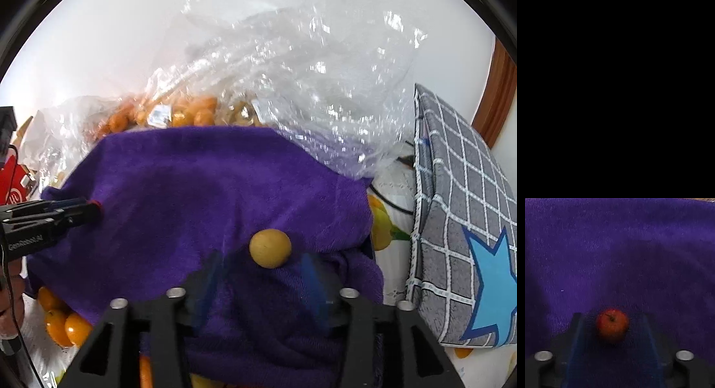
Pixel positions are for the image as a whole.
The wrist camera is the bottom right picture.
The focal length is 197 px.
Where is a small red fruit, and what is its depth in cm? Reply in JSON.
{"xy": [612, 324], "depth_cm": 12.1}
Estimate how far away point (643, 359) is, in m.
0.126
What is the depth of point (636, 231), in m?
0.196
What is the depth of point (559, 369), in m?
0.071
